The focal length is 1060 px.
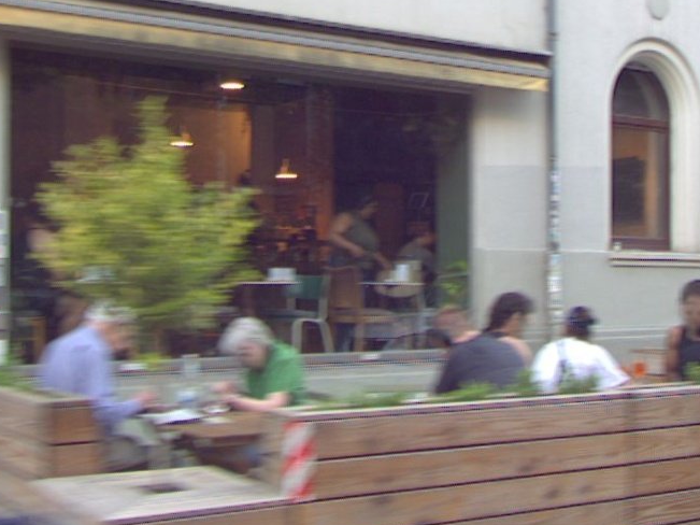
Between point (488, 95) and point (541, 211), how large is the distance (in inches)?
47.1

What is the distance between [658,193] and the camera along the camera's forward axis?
11.7 meters

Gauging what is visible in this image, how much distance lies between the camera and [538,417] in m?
4.57

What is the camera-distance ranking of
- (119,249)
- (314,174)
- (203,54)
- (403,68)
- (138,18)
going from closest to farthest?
(119,249) < (138,18) < (203,54) < (403,68) < (314,174)

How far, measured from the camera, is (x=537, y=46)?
32.8 feet

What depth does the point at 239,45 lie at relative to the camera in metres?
8.39

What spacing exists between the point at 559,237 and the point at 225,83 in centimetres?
555

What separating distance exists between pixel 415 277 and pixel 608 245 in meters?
1.97

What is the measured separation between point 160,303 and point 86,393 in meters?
0.59

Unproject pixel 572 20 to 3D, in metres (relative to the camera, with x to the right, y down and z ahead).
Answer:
(2.16, -2.27, 10.51)

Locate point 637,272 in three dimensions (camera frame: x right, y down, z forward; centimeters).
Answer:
(290, 10, 1097)

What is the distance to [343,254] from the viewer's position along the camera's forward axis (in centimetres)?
947

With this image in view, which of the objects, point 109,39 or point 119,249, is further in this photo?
point 109,39

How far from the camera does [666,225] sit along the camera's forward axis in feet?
38.4

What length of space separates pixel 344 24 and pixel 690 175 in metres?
4.67

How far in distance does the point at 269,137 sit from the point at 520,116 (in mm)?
5219

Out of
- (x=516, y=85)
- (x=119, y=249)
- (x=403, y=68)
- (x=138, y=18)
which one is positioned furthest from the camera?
(x=516, y=85)

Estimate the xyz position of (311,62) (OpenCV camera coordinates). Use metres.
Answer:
(-0.33, -1.58, 8.77)

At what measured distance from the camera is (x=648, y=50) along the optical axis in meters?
11.4

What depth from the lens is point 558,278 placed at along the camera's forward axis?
34.0ft

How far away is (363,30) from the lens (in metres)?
8.79

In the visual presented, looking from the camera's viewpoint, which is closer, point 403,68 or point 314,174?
point 403,68

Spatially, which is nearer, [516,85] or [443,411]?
[443,411]
